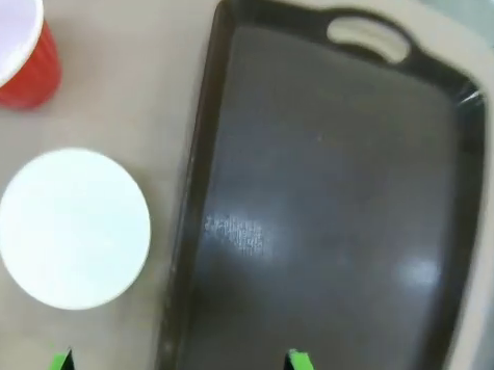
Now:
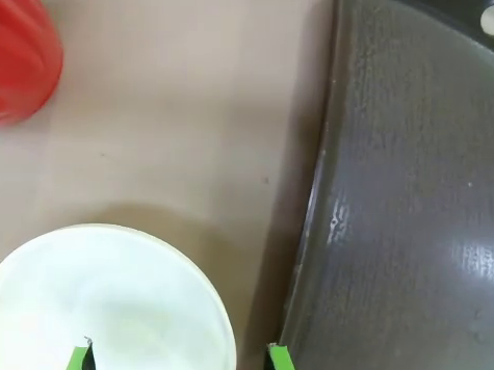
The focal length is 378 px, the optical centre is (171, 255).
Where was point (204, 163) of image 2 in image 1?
[138, 131]
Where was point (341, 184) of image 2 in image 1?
[221, 140]
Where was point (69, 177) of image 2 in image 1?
[59, 141]
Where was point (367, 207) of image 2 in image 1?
[240, 153]
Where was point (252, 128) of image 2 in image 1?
[166, 111]
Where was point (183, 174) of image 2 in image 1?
[126, 137]
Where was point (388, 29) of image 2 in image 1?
[254, 47]
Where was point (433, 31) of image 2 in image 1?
[288, 44]
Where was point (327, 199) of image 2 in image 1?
[212, 149]
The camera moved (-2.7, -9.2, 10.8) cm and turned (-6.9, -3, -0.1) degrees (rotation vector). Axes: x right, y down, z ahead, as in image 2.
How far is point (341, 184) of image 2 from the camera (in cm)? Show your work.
Same point in image 1: (221, 140)
Lens distortion: too large to triangulate
Depth by eye ≈ 16.7 cm
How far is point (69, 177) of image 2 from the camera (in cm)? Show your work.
Same point in image 1: (59, 141)
Lens distortion: too large to triangulate
Depth by eye ≈ 18.0 cm
